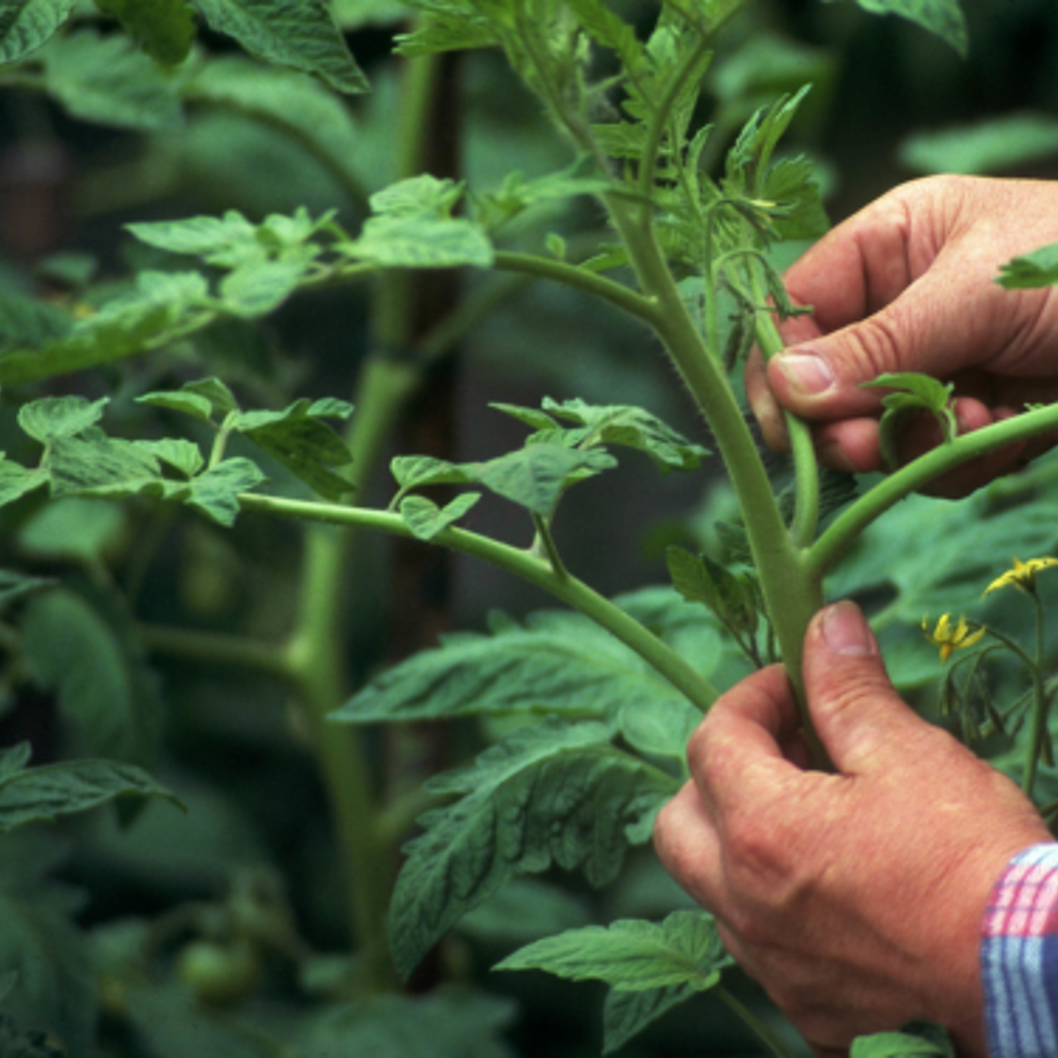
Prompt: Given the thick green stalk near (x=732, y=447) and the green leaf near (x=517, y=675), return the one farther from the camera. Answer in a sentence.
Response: I think the green leaf.

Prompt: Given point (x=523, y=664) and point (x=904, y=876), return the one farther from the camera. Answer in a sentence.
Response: I think point (x=523, y=664).

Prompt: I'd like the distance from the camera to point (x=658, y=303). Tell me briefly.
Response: Close to 639 millimetres.

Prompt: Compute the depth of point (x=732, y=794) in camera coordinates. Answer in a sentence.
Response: I'd say 669 millimetres.

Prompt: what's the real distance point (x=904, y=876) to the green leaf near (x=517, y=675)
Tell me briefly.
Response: Just about 212 millimetres.

